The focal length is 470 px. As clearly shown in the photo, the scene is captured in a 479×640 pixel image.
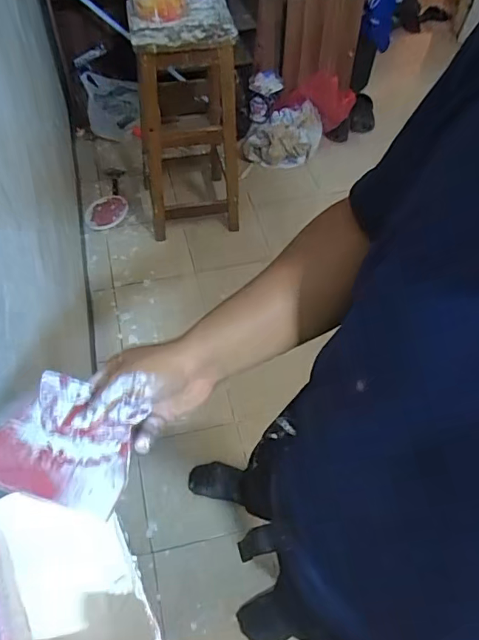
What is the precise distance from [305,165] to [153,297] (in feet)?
3.024

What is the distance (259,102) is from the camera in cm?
220.9

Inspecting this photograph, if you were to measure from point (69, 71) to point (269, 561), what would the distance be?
79.12 inches

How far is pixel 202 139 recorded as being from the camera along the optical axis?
4.815 ft

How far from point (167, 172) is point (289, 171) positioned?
0.554 m

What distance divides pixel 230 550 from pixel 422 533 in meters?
1.076

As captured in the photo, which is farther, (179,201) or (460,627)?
(179,201)

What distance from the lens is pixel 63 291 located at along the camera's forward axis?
1.430 meters

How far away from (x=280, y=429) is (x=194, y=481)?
0.853 meters

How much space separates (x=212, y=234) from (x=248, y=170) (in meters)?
0.372

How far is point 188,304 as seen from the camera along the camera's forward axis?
1646mm

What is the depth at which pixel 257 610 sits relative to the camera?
3.569 feet

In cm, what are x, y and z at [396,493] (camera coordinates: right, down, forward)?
(8.5, 9.4, 25.8)

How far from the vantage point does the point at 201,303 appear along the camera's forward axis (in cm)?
165.6

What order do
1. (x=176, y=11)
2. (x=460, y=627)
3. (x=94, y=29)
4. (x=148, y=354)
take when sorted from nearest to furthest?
(x=460, y=627) < (x=148, y=354) < (x=176, y=11) < (x=94, y=29)

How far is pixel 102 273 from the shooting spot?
5.419ft

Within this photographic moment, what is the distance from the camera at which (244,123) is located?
2.360 metres

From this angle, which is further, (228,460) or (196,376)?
(228,460)

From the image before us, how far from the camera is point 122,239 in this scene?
69.56 inches

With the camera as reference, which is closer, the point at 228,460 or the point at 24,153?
the point at 24,153

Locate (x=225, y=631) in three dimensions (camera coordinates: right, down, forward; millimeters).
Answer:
(-36, 734, 1086)

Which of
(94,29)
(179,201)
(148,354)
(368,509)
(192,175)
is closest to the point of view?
(368,509)

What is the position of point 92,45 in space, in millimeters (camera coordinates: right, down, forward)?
(-677, -1247, 2159)
